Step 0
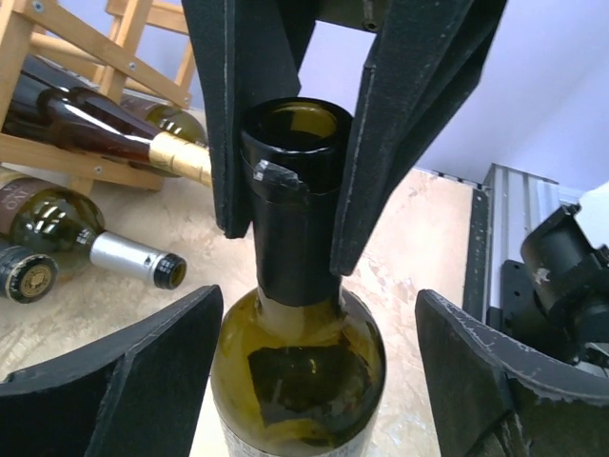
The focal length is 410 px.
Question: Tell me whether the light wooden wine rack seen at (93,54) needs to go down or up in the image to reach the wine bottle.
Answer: down

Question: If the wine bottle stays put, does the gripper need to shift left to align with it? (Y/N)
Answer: Y

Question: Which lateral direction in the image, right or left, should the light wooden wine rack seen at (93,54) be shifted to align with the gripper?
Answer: right

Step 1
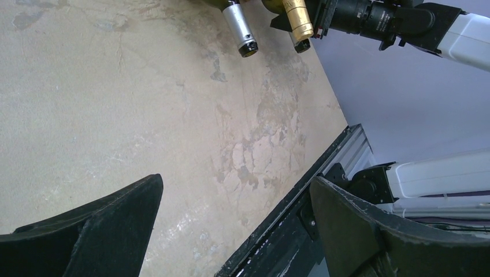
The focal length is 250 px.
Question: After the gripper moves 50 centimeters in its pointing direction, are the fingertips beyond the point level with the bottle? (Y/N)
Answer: Y

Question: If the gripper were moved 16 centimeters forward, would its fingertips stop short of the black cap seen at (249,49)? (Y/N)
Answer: Y

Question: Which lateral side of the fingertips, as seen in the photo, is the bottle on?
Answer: left

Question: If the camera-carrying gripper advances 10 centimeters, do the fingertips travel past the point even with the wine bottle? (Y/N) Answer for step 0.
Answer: N

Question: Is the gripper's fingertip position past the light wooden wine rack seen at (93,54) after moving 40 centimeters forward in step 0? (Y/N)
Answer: Y

